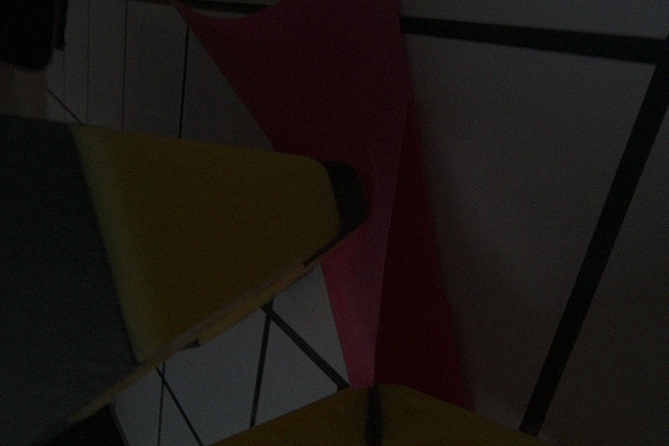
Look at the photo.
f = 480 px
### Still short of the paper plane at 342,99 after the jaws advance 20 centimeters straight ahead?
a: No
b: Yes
a

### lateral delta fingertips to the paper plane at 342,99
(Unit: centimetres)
0.8 centimeters left

